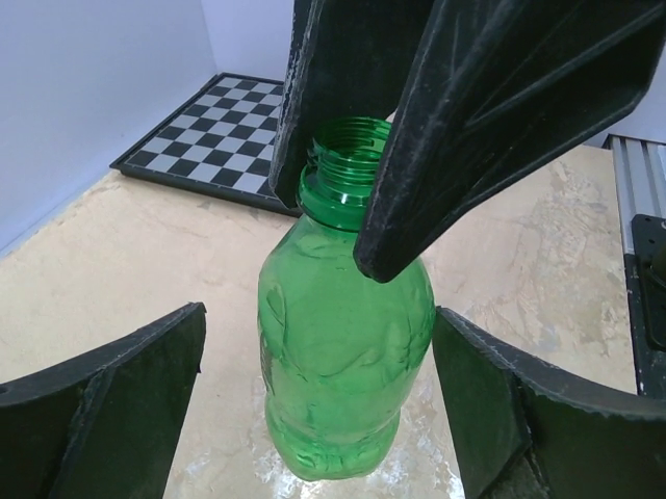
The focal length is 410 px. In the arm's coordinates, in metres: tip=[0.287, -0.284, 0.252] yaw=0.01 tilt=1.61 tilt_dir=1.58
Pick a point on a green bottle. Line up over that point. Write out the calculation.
Green bottle: pixel (346, 337)
Where the gripper would land: (317, 319)
Gap right in the image ≈ 0.011 m
Gap up in the image ≈ -0.025 m
Image right, in the arm's axes = (cos(yaw), sin(yaw)) = (cos(0.01), sin(0.01)) = (1.000, 0.010)
Image up, in the arm's axes = (-sin(yaw), cos(yaw)) = (-0.010, 1.000)
Move = gap right × image right + gap up × image up = 0.011 × (1.000, 0.010) + (-0.025) × (-0.010, 1.000) = (0.011, -0.025) m
Target = tip + move = (0.287, -0.284) + (0.011, -0.025) = (0.298, -0.309) m
Length of the move = √(0.011² + (-0.025)²) = 0.027 m
Lined up already (within 0.02 m)? 0.027 ≥ 0.02, so no
